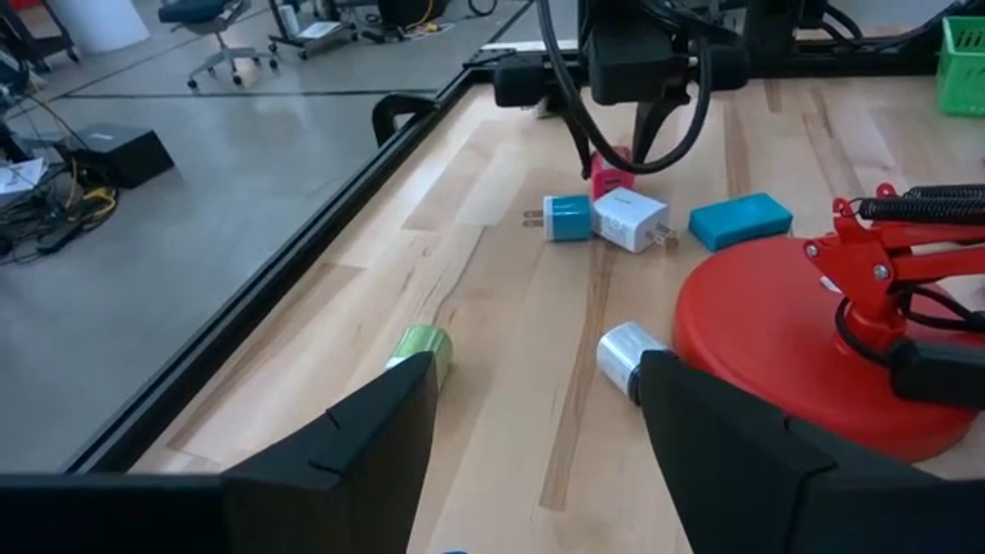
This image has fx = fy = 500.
Assuming the axes x right, y down, z forward, what is the location of the white adapter in metres relative to the camera?
(0.096, -0.048, 0.356)
